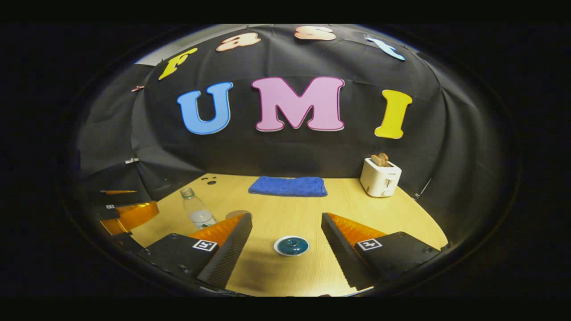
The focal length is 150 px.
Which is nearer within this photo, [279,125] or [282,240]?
[282,240]

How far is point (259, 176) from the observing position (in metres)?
0.795

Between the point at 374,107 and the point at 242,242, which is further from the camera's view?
the point at 374,107

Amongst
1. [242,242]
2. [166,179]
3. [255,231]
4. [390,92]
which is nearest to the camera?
[242,242]

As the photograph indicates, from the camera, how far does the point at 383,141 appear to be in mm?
616

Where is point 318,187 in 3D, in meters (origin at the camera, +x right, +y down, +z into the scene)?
(0.152, 0.128, 0.656)

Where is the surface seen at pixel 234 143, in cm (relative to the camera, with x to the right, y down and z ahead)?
(-26.0, -11.7, 68.4)

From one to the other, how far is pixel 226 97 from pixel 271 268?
0.748m

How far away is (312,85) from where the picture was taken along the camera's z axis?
0.521m

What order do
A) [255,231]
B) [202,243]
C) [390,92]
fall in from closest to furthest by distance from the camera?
[202,243], [255,231], [390,92]

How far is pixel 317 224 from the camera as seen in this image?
440 millimetres

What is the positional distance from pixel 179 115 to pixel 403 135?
4.119ft

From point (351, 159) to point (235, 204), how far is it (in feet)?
2.022

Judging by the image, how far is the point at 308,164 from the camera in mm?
725

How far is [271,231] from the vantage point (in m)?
0.411

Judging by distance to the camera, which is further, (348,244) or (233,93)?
(233,93)

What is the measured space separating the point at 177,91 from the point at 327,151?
3.079 feet

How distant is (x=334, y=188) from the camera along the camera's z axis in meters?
0.694

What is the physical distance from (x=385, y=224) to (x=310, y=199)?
0.348 m

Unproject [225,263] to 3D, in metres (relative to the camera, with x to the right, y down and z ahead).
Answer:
(-0.039, 0.072, 0.064)

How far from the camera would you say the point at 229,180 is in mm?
769

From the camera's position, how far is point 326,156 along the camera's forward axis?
69.6 cm

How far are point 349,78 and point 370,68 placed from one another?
5.58 inches
